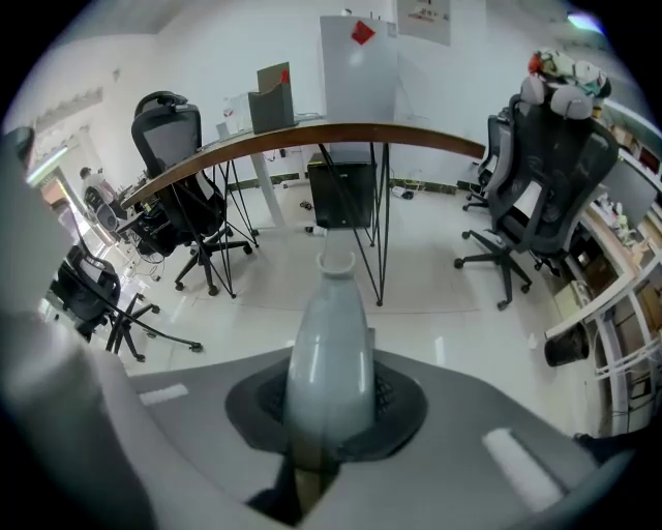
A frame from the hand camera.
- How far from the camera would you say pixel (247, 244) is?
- 107.7 centimeters
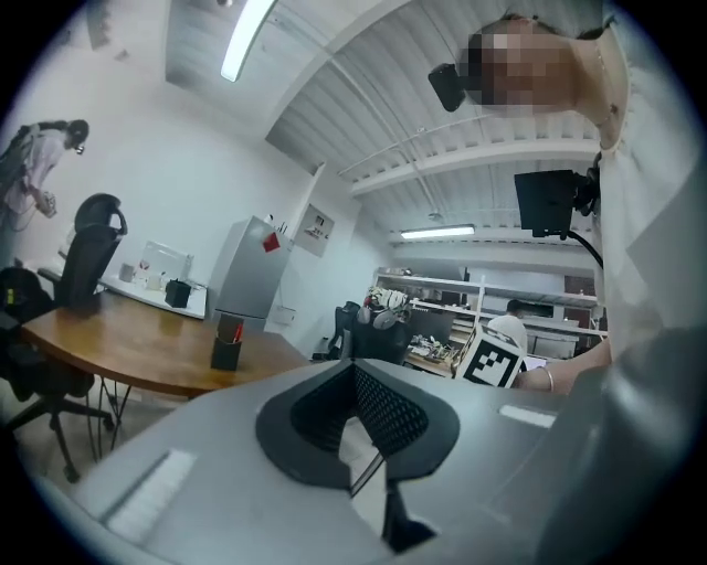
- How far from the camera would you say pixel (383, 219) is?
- 335.9 centimeters
